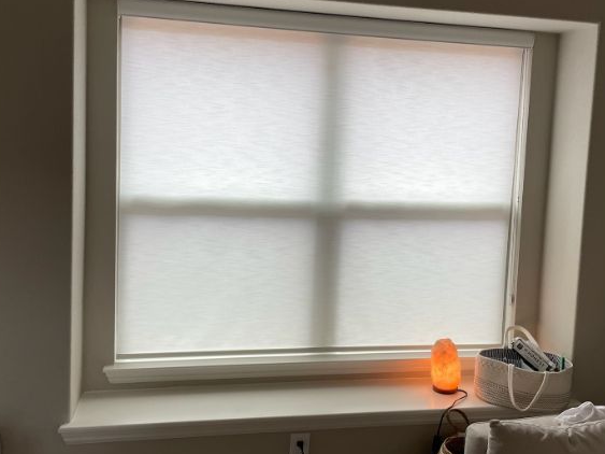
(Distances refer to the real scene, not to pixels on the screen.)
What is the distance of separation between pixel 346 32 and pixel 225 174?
0.65 metres

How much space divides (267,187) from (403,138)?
534 mm

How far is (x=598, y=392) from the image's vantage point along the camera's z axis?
88.7 inches

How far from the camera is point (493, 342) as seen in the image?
2.48m

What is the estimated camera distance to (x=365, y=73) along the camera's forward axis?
2.24 meters

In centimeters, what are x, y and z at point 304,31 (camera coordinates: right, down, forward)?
(1, -68, 218)

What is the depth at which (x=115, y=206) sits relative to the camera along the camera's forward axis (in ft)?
7.05

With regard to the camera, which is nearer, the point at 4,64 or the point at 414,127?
the point at 4,64

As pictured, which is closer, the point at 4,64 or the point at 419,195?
the point at 4,64

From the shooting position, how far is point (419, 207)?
2338 millimetres

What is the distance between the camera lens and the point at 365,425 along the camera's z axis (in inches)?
84.3

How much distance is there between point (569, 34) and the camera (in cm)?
225

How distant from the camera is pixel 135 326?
2.24m

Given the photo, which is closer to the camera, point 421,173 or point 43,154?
point 43,154

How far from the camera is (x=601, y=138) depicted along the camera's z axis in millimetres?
2104

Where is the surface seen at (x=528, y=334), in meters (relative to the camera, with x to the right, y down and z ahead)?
(0.81, 0.38, 2.25)

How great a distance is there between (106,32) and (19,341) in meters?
1.01

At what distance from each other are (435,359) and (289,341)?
536mm

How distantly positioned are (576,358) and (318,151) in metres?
1.18

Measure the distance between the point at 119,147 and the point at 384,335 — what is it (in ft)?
3.85

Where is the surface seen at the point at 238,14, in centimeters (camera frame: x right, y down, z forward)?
(-21, -71, 208)
